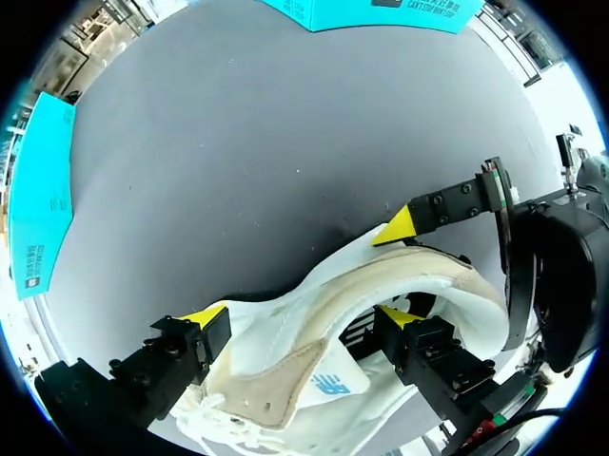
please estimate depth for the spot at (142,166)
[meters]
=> Around 0.153 m.
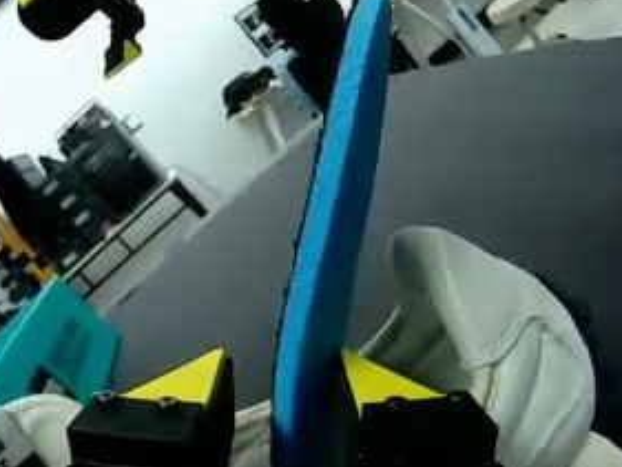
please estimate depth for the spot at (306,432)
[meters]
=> Around 0.106 m.
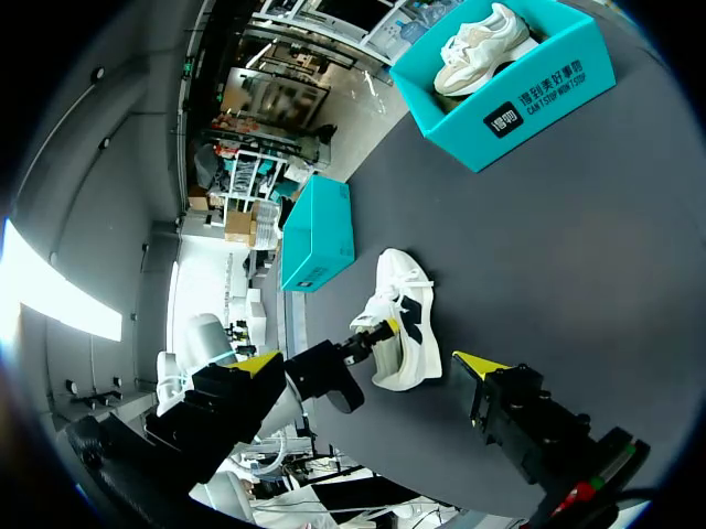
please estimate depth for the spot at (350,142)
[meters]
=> Around 2.655 m.
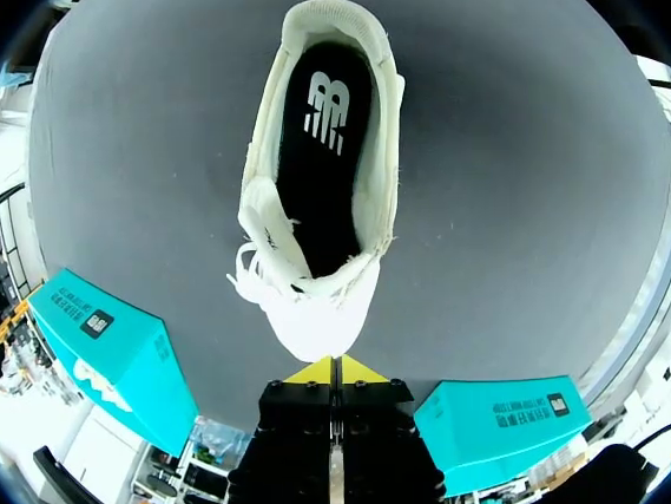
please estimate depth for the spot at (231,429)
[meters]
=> Around 1.675 m.
